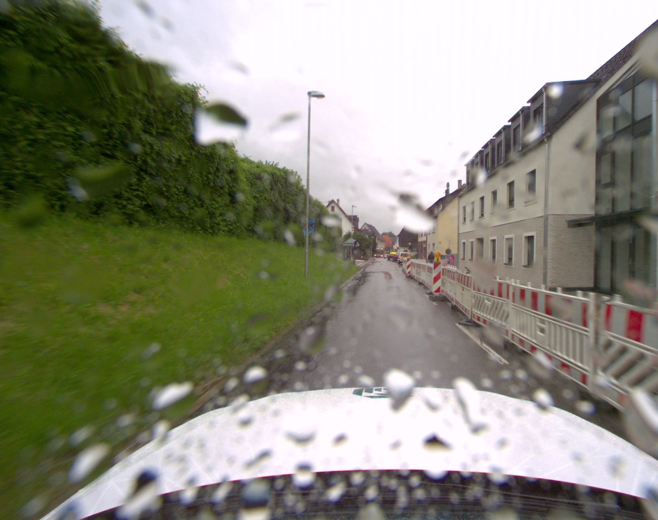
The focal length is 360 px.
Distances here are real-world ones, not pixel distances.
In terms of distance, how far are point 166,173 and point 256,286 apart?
3.97 meters

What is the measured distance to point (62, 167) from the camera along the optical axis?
24.8ft

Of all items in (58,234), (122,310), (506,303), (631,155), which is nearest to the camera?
(122,310)

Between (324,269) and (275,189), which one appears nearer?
(275,189)

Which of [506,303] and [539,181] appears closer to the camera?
[506,303]

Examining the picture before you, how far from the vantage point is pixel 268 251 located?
1598 centimetres

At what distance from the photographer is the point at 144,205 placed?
9900 mm

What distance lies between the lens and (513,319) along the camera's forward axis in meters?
5.48

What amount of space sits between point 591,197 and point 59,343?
51.8 ft

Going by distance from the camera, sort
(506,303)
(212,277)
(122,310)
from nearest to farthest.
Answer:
1. (122,310)
2. (506,303)
3. (212,277)

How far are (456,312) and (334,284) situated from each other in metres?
8.18

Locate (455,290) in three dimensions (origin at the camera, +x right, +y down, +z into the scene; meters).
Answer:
(3.57, 0.84, 9.70)

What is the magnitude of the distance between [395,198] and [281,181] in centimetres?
786

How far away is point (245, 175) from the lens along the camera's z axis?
17.4 meters

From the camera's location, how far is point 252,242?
52.5 ft

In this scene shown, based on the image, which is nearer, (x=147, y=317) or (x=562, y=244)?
(x=147, y=317)

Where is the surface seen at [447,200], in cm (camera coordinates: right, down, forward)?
(1586, -778, 4581)

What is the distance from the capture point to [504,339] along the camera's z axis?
548 cm

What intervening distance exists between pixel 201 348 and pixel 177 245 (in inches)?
196

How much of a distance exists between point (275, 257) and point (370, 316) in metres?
7.42

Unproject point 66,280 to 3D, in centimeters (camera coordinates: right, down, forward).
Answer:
(-332, 25, 515)

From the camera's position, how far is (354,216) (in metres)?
73.9

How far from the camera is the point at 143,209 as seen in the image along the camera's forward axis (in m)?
10.2
